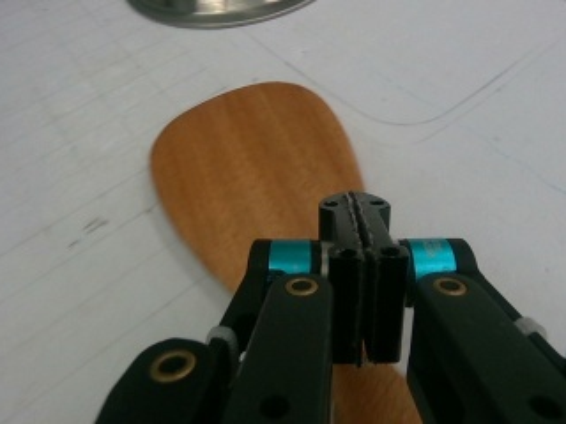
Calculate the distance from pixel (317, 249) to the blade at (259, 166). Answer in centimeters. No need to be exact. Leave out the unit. 7
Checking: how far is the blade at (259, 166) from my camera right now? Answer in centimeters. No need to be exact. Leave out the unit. 14
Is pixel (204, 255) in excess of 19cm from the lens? no
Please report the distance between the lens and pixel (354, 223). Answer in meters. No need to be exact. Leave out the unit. 0.09
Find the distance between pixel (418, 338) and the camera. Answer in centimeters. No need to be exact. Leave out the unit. 7
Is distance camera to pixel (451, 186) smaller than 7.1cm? no
